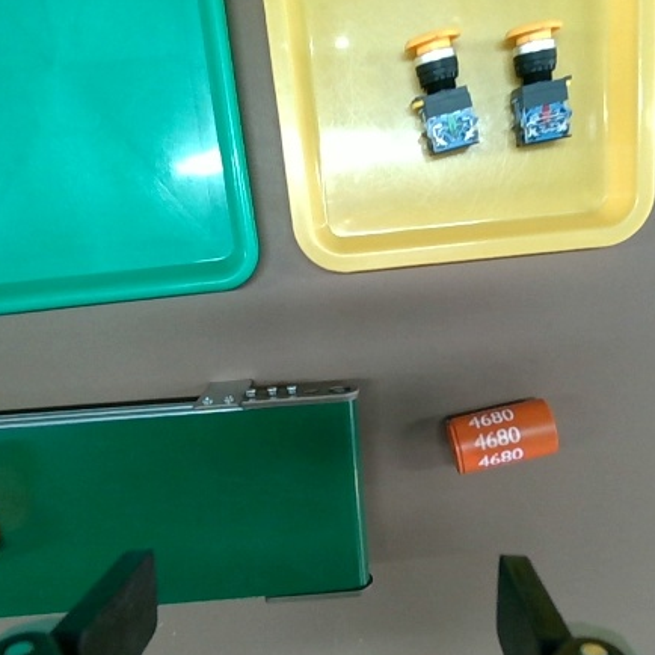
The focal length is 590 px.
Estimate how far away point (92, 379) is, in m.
0.464
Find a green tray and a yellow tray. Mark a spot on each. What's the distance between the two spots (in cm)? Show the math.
Green tray: pixel (67, 162), depth: about 42.6 cm
Yellow tray: pixel (378, 204), depth: about 44.3 cm
Difference across the image: about 23.1 cm
Depth difference = 44.3 - 42.6 = 1.7 cm
Distance = sqrt(difference across the image^2 + depth difference^2) = sqrt(23.1^2 + 1.7^2) = 23.2 cm
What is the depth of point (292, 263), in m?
0.449
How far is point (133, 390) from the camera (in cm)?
46.7
